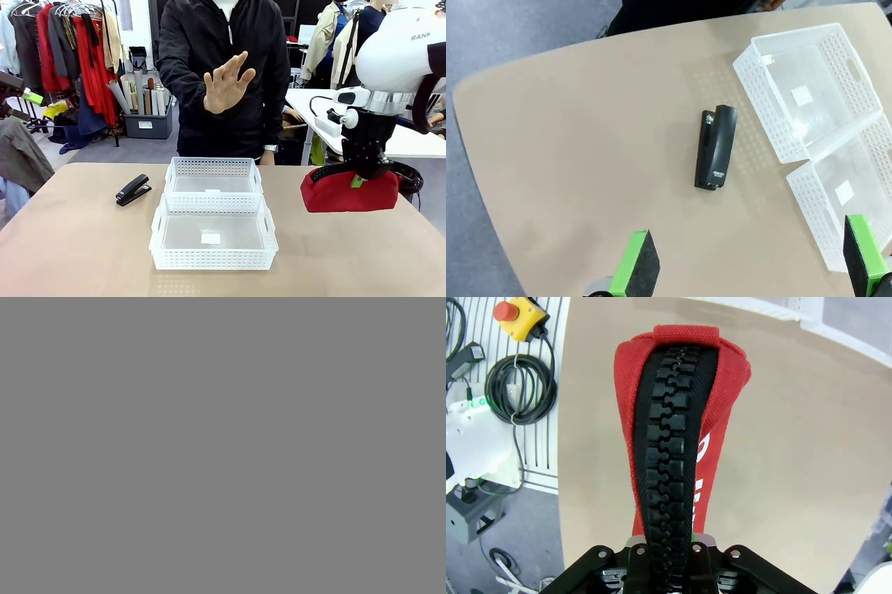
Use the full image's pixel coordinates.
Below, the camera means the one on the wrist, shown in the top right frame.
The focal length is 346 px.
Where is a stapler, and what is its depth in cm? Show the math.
Position in the image: (716, 148)
Edge pixels: (710, 189), (720, 105)
Apparent span = √((720 − 710)² + (189 − 105)²) = 85 px
Actual span ≈ 11.7 cm
Depth = focal length × actual span ÷ apparent span = 346 × 11.7 ÷ 85 = 47.6 cm
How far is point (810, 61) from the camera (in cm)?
70.2
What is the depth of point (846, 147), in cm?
68.5
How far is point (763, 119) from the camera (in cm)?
57.1
